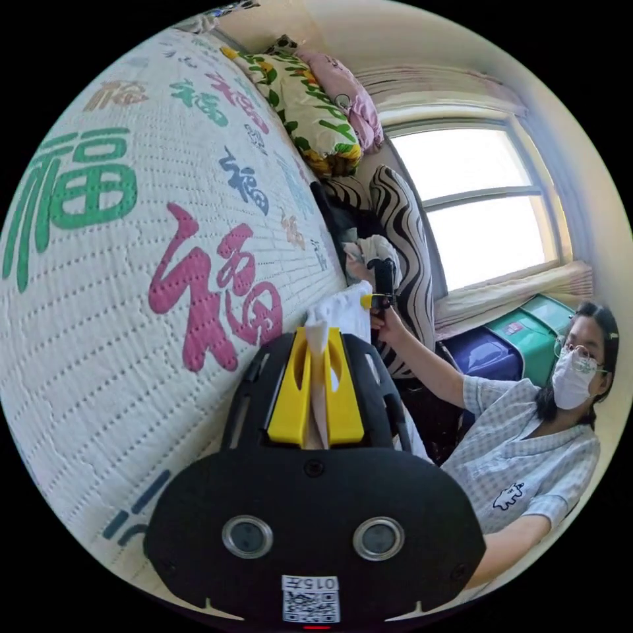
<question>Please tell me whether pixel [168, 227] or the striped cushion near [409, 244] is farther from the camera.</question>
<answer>the striped cushion near [409, 244]</answer>
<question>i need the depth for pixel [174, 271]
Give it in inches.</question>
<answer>approximately 3.2 in</answer>
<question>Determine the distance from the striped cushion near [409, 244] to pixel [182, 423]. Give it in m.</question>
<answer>approximately 0.796 m</answer>
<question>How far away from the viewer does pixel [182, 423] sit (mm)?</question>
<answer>approximately 66 mm</answer>
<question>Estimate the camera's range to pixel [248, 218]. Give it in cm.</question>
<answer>approximately 15.4 cm</answer>
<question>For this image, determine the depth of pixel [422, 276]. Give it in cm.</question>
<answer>approximately 65.1 cm</answer>
